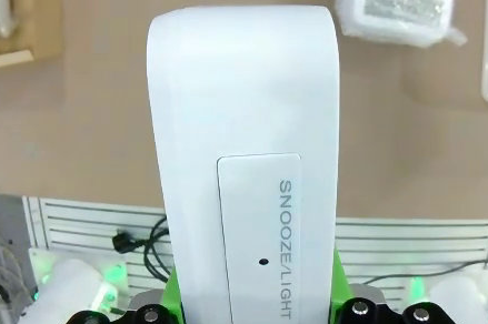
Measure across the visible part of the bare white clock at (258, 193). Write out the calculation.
True size: about 4.3 cm
Edge pixels: (162, 196), (335, 191)
Size in the image = sqrt((335 - 162)^2 + (196 - 191)^2) = 173 px
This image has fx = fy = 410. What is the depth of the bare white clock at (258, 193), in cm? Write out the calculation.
Distance = focal length * true size / size in the image = 410 * 4.3 / 173 = 10.2 cm
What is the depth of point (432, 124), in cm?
55.7
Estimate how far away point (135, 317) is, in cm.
10.3
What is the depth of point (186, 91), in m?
0.09
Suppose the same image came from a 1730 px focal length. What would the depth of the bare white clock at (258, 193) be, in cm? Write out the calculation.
Distance = focal length * true size / size in the image = 1730 * 4.3 / 173 = 43.0 cm
